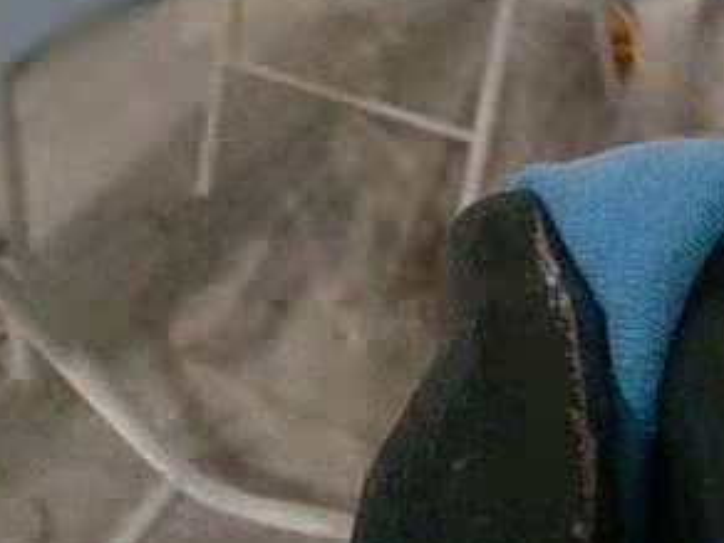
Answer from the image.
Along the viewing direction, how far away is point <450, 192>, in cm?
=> 131.2 centimeters.
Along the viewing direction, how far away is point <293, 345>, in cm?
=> 117.3 centimeters.
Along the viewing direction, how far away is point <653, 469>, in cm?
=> 6.7 centimeters.
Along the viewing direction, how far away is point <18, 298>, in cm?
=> 83.3 centimeters.
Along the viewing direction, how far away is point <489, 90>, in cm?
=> 109.6 centimeters.
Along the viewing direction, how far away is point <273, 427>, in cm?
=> 109.9 centimeters.
